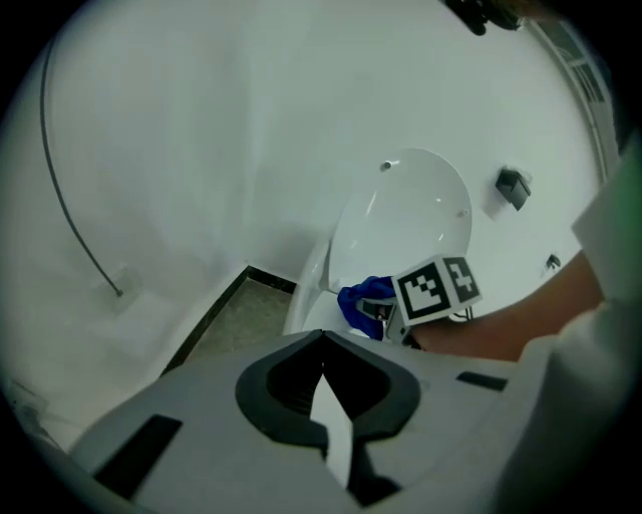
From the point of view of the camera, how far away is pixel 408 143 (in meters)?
0.447

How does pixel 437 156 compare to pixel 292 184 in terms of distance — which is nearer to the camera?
pixel 437 156

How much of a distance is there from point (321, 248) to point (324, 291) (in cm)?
10.4

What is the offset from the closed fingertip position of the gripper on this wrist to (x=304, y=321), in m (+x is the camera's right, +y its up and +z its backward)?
(-0.041, -0.073, -0.170)

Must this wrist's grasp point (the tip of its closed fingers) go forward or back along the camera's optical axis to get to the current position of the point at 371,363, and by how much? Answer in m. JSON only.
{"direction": "back", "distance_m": 0.048}

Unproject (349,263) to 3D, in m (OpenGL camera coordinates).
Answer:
(0.071, -0.016, -0.379)

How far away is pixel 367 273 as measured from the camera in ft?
1.273

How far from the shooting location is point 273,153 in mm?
543

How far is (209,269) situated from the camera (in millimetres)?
536

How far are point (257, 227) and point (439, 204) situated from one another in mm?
737

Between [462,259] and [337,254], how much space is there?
0.255 metres

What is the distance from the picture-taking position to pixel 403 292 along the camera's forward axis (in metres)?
0.180

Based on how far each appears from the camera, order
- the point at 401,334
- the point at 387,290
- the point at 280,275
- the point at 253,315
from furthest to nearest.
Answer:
the point at 280,275, the point at 253,315, the point at 387,290, the point at 401,334

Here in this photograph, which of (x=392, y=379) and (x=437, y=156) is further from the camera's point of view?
(x=437, y=156)

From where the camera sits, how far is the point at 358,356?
7.0cm

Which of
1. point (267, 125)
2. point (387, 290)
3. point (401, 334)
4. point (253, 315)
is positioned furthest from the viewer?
point (253, 315)

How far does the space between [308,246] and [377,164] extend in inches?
19.52

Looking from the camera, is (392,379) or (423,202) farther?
(423,202)

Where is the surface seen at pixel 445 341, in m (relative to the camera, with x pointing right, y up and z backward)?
(0.158, -0.108, -0.146)

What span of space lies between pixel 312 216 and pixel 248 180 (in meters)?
0.333

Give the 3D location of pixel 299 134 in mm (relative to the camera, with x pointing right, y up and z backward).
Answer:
(-86, 483, -495)

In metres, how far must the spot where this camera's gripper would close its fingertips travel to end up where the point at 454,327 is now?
0.169

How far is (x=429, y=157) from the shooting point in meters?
0.270

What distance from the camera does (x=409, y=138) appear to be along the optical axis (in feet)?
1.434

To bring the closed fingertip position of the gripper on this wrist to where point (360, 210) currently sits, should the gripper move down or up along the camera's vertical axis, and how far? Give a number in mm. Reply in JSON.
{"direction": "up", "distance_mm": 161}

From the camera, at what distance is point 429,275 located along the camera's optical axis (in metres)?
0.159
